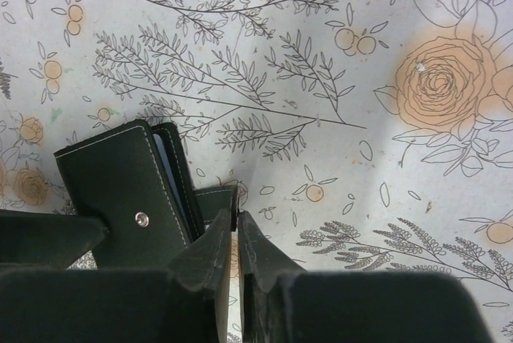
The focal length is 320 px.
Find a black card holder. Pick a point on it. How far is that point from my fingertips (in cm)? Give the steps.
Where the fingertips would meet: at (235, 218), depth ~ 14.9 cm
Black card holder: at (114, 166), depth ~ 17.5 cm
Ahead = object depth - fingertip depth = 17.5 - 14.9 = 2.6 cm
Right of the fingertips ~ -6.7 cm
Down from the fingertips ~ -2.5 cm
Total distance = sqrt(ahead**2 + right**2 + down**2) = sqrt(2.6**2 + (-6.7)**2 + (-2.5)**2) = 7.6 cm
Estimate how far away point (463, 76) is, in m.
0.140
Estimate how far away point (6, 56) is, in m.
0.198
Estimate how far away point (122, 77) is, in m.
0.182
